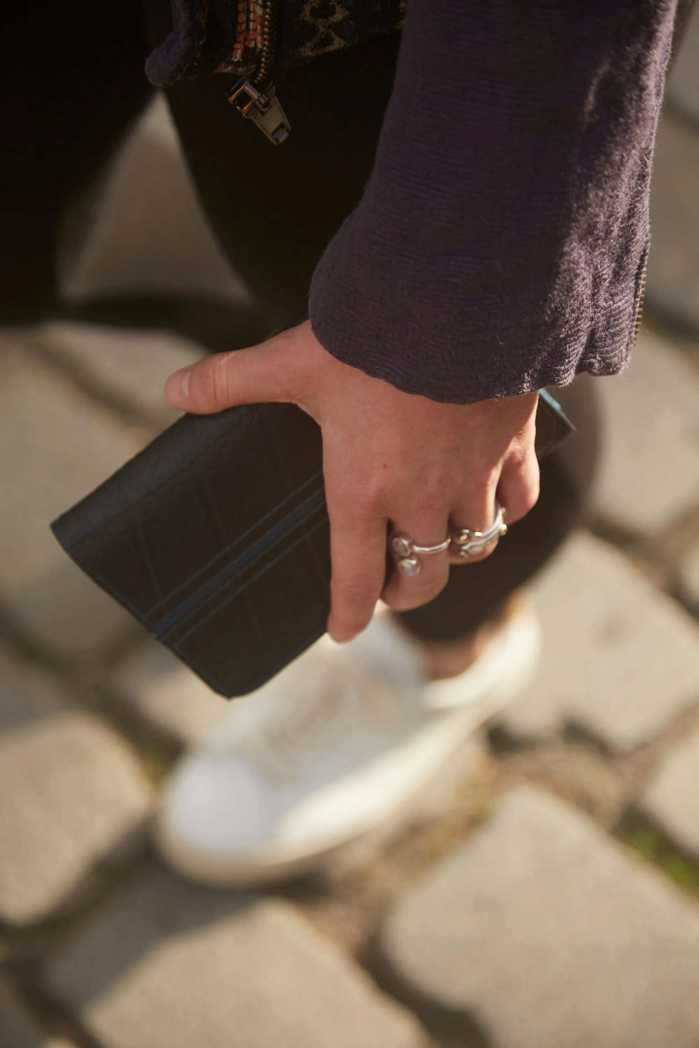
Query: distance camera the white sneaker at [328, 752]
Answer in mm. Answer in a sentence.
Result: From where the picture was taken, the white sneaker at [328, 752] is about 705 mm away.
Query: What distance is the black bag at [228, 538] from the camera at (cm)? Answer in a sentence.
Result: From the lens, the black bag at [228, 538] is about 50.7 cm away.
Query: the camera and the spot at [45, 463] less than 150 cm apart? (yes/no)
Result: yes
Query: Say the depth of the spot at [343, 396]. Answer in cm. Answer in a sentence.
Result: The spot at [343, 396] has a depth from the camera of 45.2 cm.
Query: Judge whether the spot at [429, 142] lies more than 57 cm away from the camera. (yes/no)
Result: no
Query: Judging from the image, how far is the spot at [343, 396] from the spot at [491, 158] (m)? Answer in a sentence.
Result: In the real scene, the spot at [343, 396] and the spot at [491, 158] are separated by 0.095 m, point to point.
